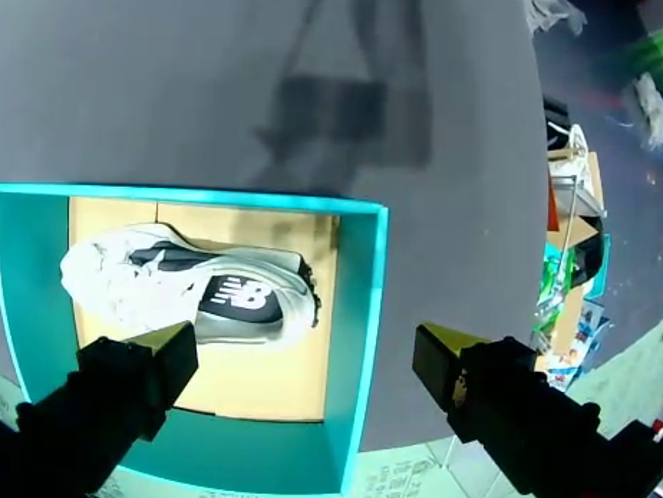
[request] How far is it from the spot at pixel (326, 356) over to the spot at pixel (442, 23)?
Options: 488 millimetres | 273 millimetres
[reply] 488 millimetres
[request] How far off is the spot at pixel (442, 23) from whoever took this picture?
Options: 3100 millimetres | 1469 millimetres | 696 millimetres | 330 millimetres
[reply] 330 millimetres
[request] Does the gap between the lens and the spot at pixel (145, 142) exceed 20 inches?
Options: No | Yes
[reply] No
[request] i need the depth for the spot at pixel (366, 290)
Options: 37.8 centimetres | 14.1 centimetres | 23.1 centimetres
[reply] 23.1 centimetres
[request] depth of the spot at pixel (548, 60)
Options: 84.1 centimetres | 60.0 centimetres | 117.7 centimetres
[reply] 117.7 centimetres
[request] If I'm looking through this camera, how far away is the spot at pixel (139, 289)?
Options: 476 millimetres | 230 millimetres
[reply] 230 millimetres
